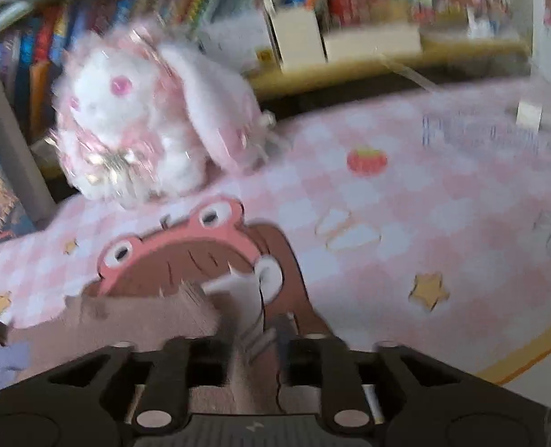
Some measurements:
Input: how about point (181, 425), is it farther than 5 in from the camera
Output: No
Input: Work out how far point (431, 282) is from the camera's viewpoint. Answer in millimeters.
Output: 188 mm
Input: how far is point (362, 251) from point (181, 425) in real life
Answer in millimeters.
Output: 181 mm
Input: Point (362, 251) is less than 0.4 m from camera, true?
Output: Yes
